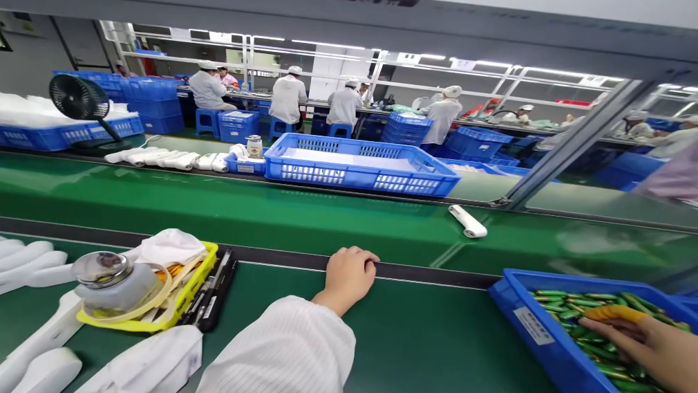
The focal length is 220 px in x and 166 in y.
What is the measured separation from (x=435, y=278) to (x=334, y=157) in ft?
2.339

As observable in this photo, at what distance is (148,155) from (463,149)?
3.962 metres

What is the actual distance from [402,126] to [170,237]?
10.500 feet

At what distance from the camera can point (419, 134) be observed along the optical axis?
3.268 m

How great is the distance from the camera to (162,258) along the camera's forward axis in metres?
0.273

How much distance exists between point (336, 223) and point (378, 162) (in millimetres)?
468

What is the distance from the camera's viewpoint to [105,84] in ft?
6.791

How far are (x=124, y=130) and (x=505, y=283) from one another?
1.415 meters

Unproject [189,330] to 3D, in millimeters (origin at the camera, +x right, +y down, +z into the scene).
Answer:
(-196, 218, 242)

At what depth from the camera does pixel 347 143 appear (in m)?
0.979

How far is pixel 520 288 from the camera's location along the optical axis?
0.376 metres

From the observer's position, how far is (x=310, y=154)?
3.039ft

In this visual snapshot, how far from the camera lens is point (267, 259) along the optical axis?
38.1cm

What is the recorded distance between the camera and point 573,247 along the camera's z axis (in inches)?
63.66

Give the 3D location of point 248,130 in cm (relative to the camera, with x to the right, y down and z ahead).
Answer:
(-147.9, -127.6, 290.7)

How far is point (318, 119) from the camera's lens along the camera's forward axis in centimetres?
435.2

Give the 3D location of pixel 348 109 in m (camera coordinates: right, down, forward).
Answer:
(-0.022, -1.654, 3.097)
